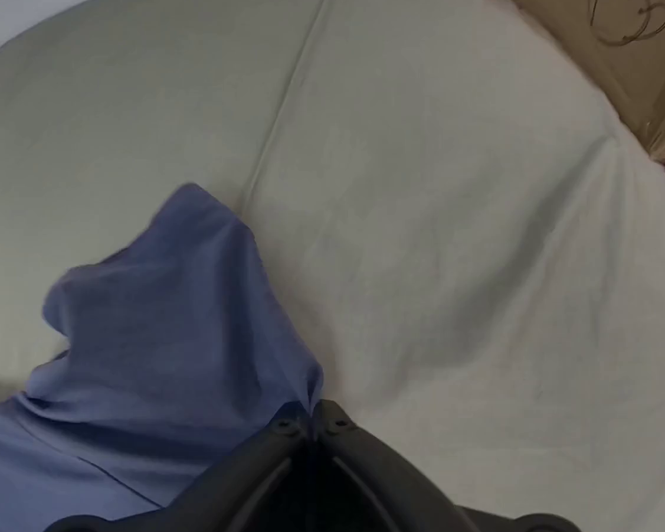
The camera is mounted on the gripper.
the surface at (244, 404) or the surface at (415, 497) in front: the surface at (415, 497)
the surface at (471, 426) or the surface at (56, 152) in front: the surface at (471, 426)
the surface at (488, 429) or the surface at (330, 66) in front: the surface at (488, 429)
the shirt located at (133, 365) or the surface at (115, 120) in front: the shirt located at (133, 365)
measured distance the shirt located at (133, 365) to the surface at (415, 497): 0.144 m
